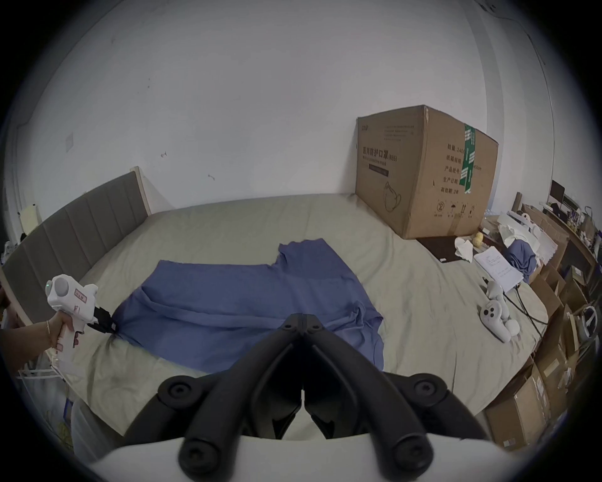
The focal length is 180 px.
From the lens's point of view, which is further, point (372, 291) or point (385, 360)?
point (372, 291)

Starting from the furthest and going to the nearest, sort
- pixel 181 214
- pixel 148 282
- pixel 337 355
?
pixel 181 214 > pixel 148 282 > pixel 337 355

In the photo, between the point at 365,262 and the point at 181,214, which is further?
the point at 181,214

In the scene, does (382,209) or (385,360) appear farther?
(382,209)

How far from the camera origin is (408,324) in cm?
31.3

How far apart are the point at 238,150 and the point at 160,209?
29.37 inches

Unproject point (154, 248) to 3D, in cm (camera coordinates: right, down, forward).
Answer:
(-63.1, 3.0, 59.9)

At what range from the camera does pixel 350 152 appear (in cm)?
100.2

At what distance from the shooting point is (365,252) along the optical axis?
21.35 inches

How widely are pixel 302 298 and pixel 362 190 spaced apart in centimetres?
83.6

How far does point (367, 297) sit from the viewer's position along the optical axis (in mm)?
383

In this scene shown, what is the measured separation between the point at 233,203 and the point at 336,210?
0.609 metres

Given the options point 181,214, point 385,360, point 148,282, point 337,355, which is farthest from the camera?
point 181,214

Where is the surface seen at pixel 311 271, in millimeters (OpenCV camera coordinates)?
(28, 82, 473)

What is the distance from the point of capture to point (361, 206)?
0.895 metres

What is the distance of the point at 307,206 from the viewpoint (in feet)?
2.987

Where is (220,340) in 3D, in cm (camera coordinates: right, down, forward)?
(-15.9, 19.7, 29.6)

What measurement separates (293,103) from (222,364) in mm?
1167

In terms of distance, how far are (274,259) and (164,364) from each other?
0.404 metres

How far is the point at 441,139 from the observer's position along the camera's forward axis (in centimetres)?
41.1

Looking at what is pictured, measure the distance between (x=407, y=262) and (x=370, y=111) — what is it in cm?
94.9

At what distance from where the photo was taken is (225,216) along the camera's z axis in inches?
33.03

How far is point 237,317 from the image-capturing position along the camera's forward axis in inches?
13.75
